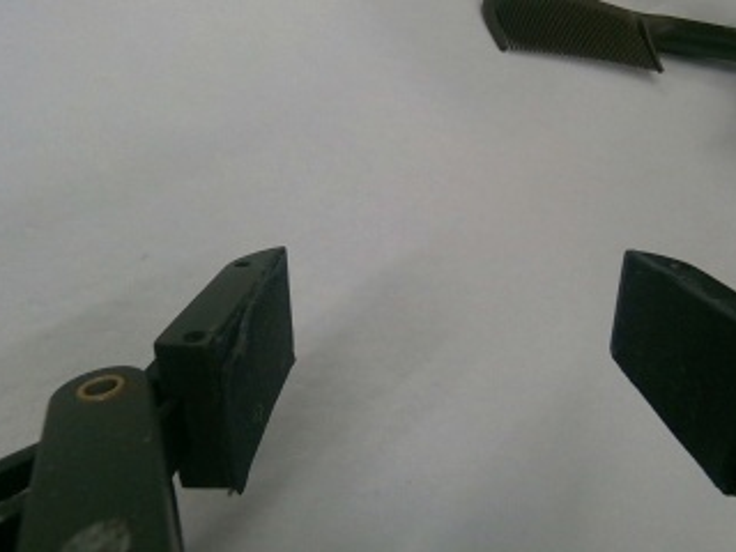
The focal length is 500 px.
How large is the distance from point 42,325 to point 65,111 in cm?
7.0

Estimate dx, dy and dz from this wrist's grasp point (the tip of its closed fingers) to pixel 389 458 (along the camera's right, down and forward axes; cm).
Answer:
(-1.2, 4.6, 2.0)

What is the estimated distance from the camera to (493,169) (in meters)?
0.198

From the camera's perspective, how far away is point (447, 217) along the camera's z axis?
178 millimetres

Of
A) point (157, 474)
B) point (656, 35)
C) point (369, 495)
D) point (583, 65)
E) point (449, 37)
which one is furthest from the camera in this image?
point (656, 35)

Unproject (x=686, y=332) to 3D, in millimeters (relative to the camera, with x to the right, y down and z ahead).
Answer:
(54, 10, 81)

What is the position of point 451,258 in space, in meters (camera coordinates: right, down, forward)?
(0.029, -0.006, 0.169)

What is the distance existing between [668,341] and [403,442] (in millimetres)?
73

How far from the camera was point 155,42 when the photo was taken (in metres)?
0.179

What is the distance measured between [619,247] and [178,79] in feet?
0.582

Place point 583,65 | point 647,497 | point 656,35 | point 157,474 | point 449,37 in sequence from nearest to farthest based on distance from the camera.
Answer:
point 157,474 → point 647,497 → point 449,37 → point 583,65 → point 656,35

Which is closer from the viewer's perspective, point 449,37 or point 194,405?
point 194,405

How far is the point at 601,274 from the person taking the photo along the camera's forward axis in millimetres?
186

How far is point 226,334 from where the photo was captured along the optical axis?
7.1 centimetres

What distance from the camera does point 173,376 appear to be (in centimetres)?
6.9

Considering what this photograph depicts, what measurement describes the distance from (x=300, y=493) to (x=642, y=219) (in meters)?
0.180

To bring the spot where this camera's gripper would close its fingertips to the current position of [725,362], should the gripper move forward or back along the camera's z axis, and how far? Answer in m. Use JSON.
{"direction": "back", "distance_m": 0.038}

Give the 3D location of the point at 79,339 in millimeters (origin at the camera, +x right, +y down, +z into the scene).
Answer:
(-69, 15, 124)

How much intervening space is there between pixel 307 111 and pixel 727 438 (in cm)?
16.0

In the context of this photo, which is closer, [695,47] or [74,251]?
[74,251]

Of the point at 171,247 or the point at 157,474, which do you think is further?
the point at 171,247

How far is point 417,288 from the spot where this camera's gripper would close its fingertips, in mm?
49

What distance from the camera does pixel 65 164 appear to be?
0.146 metres

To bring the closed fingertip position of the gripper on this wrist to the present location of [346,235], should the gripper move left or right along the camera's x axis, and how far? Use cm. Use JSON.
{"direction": "left", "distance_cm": 2.4}

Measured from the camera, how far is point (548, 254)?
183 millimetres

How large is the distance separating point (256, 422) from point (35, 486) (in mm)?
34

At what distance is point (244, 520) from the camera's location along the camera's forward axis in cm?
11.5
